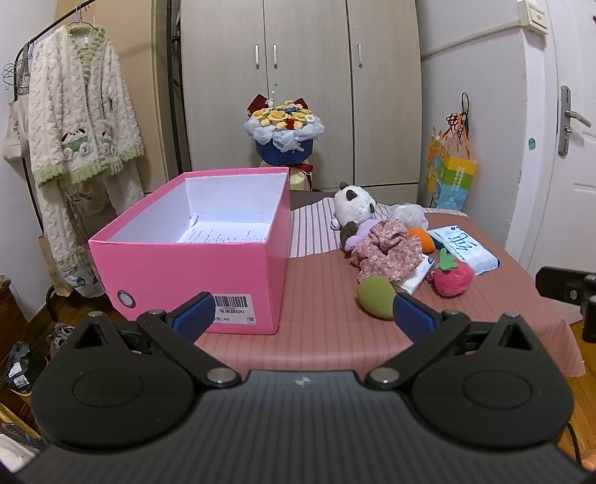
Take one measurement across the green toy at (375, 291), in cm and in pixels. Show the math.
True span ≈ 4.5 cm
Edge pixels: (372, 315), (378, 275)
Span in pixels = √((378 - 372)² + (315 - 275)²) = 40 px
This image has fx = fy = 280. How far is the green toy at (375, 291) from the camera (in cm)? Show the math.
Distance = focal length × true span / span in pixels = 280 × 4.5 / 40 = 31.5 cm
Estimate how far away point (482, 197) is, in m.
0.79
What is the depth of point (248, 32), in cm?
90.7
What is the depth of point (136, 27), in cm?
87.4
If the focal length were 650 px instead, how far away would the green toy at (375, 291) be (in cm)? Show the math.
Distance = focal length × true span / span in pixels = 650 × 4.5 / 40 = 73.1 cm
